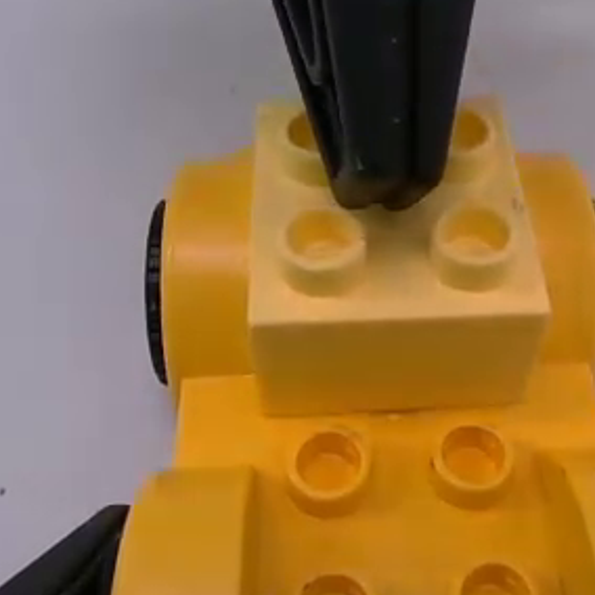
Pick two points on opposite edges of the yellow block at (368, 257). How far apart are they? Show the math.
Real span ≈ 3.1 cm
Opposite edges: (251, 260), (538, 254)
Apparent span = sqrt((538 - 251)^2 + (260 - 254)^2) = 287 px
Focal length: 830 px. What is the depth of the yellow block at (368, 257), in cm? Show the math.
Distance = focal length * real span / apparent span = 830 * 3.1 / 287 = 9.0 cm
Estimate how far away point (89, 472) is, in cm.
11.3
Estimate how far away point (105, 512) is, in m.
0.088
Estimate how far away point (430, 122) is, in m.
0.081
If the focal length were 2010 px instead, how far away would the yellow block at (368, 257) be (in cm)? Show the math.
Distance = focal length * real span / apparent span = 2010 * 3.1 / 287 = 21.7 cm
